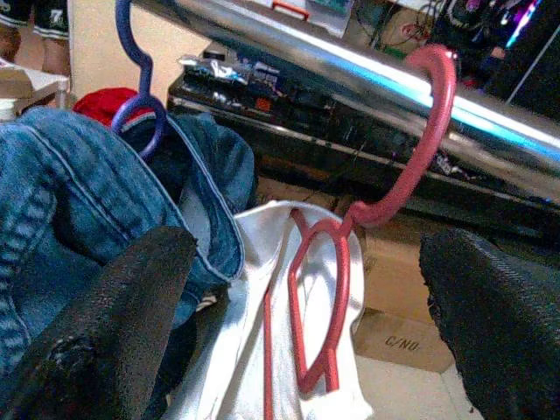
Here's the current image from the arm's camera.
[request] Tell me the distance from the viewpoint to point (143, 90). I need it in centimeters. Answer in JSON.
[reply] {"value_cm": 21.9}
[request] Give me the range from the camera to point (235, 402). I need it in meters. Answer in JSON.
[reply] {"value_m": 0.244}
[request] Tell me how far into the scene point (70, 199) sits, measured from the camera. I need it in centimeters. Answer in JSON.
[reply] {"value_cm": 18.4}
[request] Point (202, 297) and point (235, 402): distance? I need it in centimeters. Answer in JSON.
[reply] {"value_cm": 7.7}
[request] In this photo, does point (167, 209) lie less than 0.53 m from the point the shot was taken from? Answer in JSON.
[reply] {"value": true}
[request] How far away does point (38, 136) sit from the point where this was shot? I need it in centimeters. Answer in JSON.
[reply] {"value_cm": 17.5}
